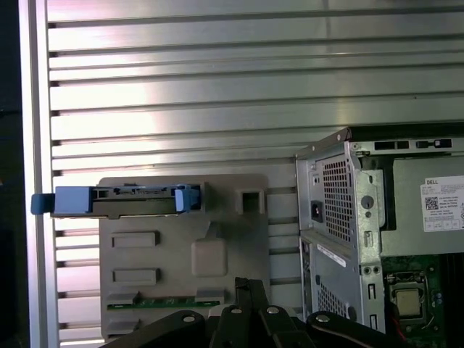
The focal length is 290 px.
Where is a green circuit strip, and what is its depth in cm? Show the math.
Pixel: (163, 302)
Edges: (123, 304), (218, 301)
Span in the image = sqrt((218 - 123)^2 + (304 - 301)^2) = 95 px
Real span ≈ 11.4 cm
Distance = focal length * real span / span in the image = 290 * 11.4 / 95 = 34.8 cm
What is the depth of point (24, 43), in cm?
37.9
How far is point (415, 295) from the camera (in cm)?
35.5
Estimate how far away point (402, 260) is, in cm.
36.2
